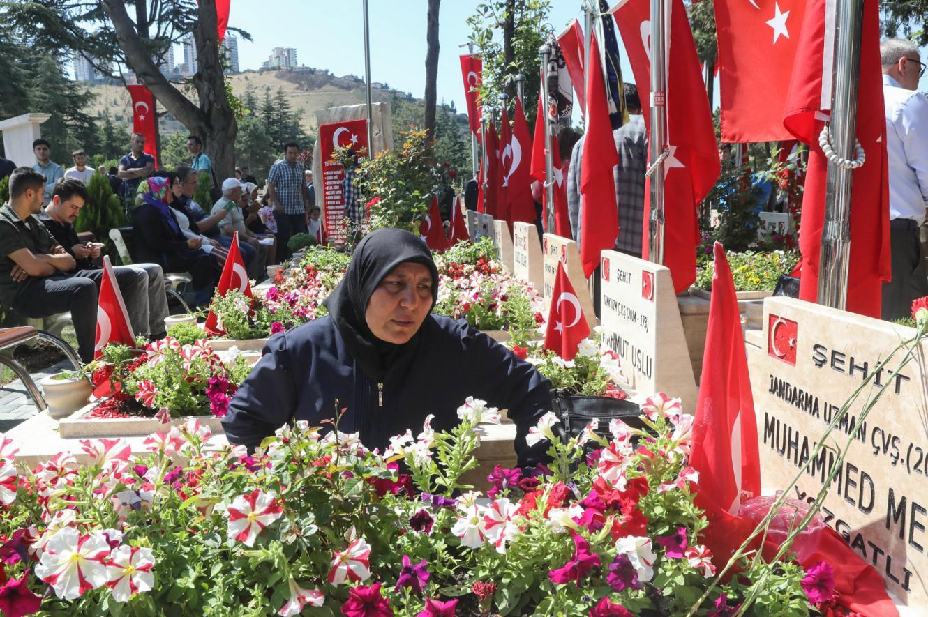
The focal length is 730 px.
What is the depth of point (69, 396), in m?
3.90
